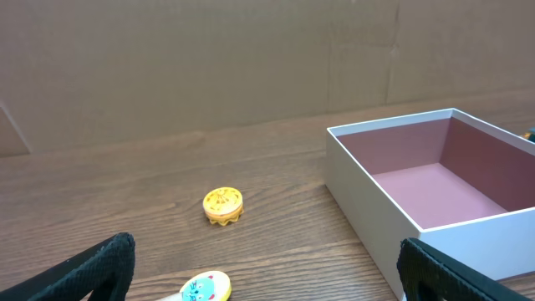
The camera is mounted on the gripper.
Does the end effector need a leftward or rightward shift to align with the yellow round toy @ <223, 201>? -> left
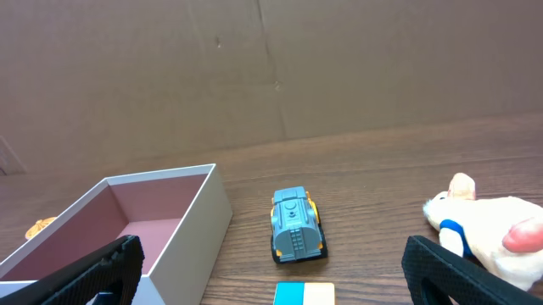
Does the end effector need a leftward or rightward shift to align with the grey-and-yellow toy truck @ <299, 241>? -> right
